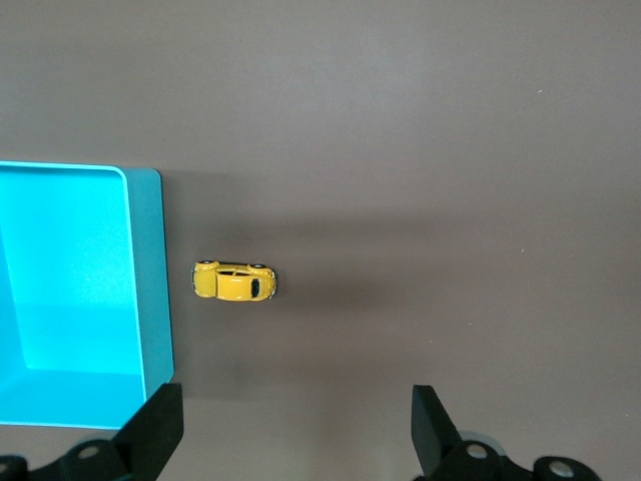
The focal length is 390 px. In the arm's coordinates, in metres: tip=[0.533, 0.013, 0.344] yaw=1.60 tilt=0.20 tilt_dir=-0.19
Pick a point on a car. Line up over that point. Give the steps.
Car: pixel (234, 282)
Spot straight below the gripper: (327, 216)
Gap right in the image ≈ -0.117 m
Gap up in the image ≈ -0.075 m
Image right, in the arm's axes = (cos(yaw), sin(yaw)) = (cos(1.60), sin(1.60)) = (-0.029, 1.000)
Image up, in the arm's axes = (-sin(yaw), cos(yaw)) = (-1.000, -0.029)
Move = gap right · image right + gap up · image up = -0.117 · (-0.029, 1.000) + (-0.075) · (-1.000, -0.029) = (0.078, -0.115) m
Target = tip + move = (0.533, 0.013) + (0.078, -0.115) = (0.611, -0.102) m
Distance to move = √(0.078² + (-0.115)²) = 0.139 m
Lined up to begin with (within 0.02 m)? 0.139 ≥ 0.02, so no
